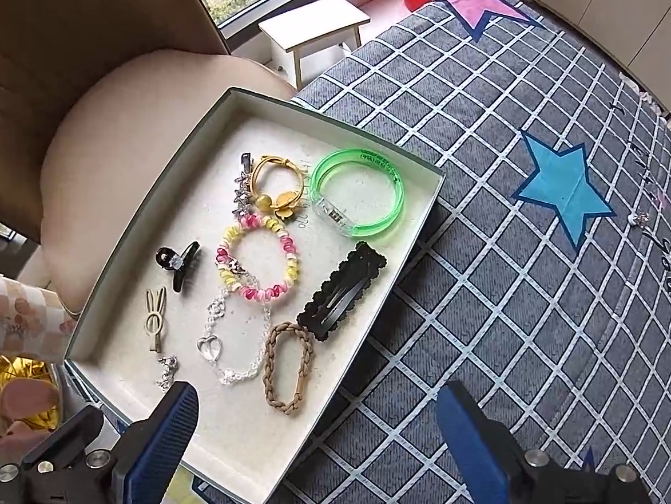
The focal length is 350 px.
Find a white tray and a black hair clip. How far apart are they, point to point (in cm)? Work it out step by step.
White tray: pixel (244, 444), depth ≈ 25.9 cm
Black hair clip: pixel (336, 296), depth ≈ 26.8 cm
Difference across the image ≈ 13.8 cm
Depth difference = 26.8 − 25.9 = 0.9 cm
Distance = √(difference across the image² + depth difference²) = √(13.8² + 0.9²) = 13.8 cm
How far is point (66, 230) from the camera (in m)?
0.458
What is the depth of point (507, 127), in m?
0.294
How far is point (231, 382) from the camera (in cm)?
26.7
